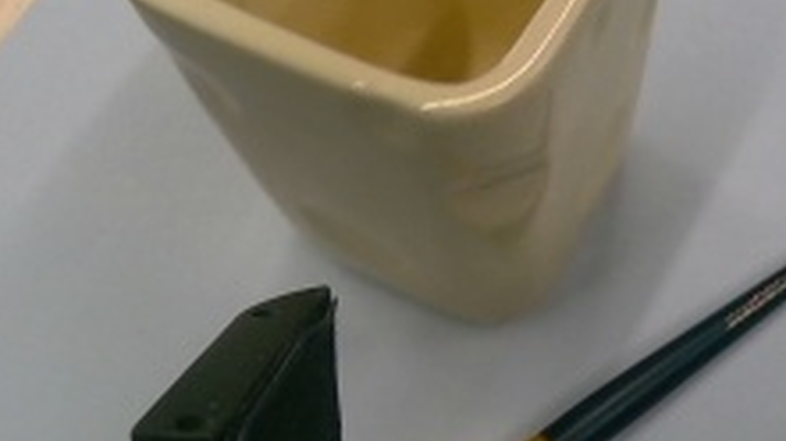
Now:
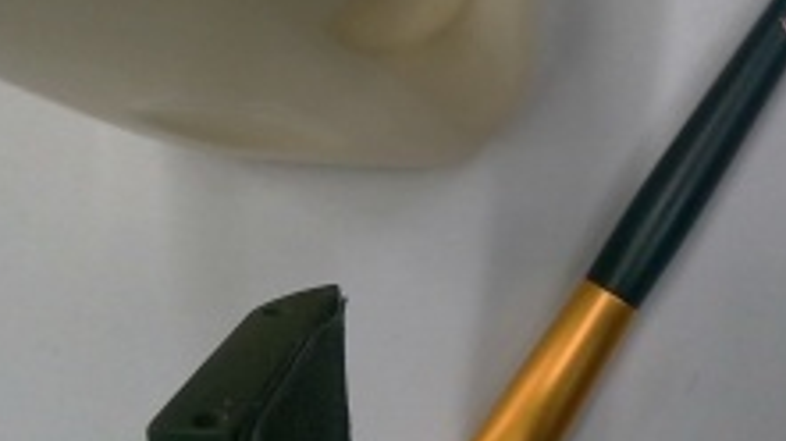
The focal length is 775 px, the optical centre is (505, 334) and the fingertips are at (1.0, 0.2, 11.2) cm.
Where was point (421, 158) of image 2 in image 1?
[462, 307]
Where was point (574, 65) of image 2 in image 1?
[586, 293]
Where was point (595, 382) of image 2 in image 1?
out of view
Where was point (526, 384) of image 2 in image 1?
out of view
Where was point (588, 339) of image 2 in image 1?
out of view
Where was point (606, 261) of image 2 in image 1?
[557, 425]
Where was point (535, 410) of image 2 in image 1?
out of view
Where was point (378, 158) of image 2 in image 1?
[431, 295]
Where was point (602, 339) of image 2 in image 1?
out of view
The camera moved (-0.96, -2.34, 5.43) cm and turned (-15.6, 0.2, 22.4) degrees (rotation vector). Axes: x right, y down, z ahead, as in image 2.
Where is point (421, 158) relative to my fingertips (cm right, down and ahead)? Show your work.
Match in image 1: (462, 307)
Lens distortion: small
Without the rotation = (462, 307) rotated by (15.6, -0.2, -22.4) degrees = (408, 114)
Disparity in y = 114 - 158 = -44 px
Pixels from centre = 114 - 334 = -220 px
Depth = (focal length * move down - pixels from centre * move ahead) / disparity = (775 * (-2.34) - (-220) * 5.43) / (-44) = (-1813.5 - (-1194.6)) / (-44) = -618.9 / (-44) = 14.1 cm
Right of the camera = (x - centre x) * depth / focal length = (421 - 505) * 14.1 / 775 = -1.5 cm
Down from the camera = (y - centre y) * depth / focal length = (158 - 334) * 14.1 / 775 = -3.2 cm
Offset = (right, down, depth) - fingertips = (-1.5, -3.2, 14.1) - (1.0, 0.2, 11.2) = (-2.5, -3.4, 2.9) cm
Would the fingertips close on that exact spot? no
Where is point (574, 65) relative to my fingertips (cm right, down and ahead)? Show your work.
Match in image 1: (586, 293)
Lens distortion: small
Without the rotation = (586, 293) rotated by (15.6, -0.2, -22.4) degrees = (522, 49)
Disparity in x = 522 - 574 = -52 px
Pixels from centre = 522 - 505 = 17 px
Depth = (focal length * move right - pixels from centre * move ahead) / disparity = (775 * (-0.96) - 17 * 5.43) / (-52) = (-744 - 92.31) / (-52) = -836.31 / (-52) = 16.1 cm
Right of the camera = (x - centre x) * depth / focal length = (574 - 505) * 16.1 / 775 = 1.4 cm
Down from the camera = (y - centre y) * depth / focal length = (65 - 334) * 16.1 / 775 = -5.6 cm
Offset = (right, down, depth) - fingertips = (1.4, -5.6, 16.1) - (1.0, 0.2, 11.2) = (0.4, -5.8, 4.9) cm
Would the fingertips close on that exact spot? no
